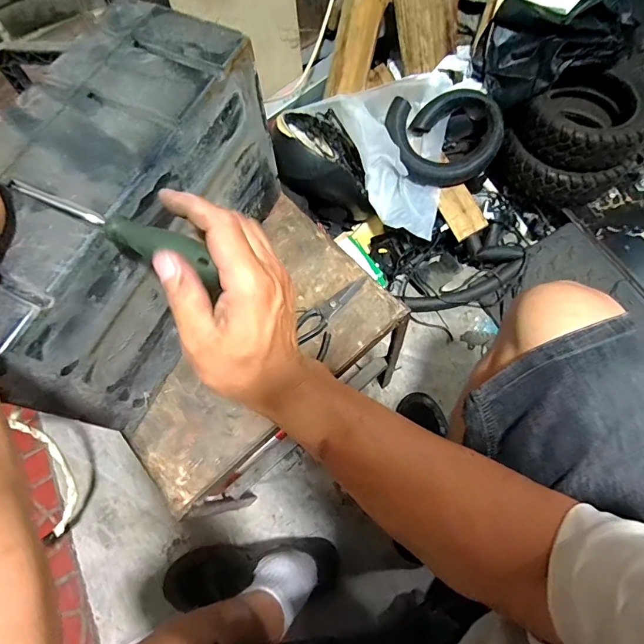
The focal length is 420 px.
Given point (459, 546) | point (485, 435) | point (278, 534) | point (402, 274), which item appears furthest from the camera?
point (402, 274)

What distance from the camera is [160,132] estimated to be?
339mm

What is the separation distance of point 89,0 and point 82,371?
4.198 ft

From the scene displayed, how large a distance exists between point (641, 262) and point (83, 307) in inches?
39.64

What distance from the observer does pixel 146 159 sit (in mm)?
331

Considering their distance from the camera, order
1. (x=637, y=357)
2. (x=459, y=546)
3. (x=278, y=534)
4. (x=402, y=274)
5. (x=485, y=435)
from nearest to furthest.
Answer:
1. (x=459, y=546)
2. (x=637, y=357)
3. (x=485, y=435)
4. (x=278, y=534)
5. (x=402, y=274)

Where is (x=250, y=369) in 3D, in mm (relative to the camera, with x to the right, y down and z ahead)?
(-47, 31, 279)

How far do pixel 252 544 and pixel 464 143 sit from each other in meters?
0.959

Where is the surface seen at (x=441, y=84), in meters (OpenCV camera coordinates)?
(0.254, -0.505, 0.897)

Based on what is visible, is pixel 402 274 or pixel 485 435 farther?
pixel 402 274

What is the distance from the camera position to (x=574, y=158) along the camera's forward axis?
2.729 feet

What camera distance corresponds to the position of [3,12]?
3.693 ft

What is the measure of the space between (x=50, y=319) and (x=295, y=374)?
180mm

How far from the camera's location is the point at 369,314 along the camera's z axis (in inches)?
20.34

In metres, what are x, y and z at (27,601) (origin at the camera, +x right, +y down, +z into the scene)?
(-0.133, 0.126, 0.190)

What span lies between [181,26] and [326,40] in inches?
26.25

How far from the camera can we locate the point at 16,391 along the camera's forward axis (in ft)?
0.979

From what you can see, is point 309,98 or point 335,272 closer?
point 335,272

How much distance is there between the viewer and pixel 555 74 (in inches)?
31.54

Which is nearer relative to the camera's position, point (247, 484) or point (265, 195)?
point (265, 195)

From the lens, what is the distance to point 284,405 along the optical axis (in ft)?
0.957

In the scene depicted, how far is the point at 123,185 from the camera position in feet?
1.055

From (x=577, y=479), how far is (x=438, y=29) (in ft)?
2.893
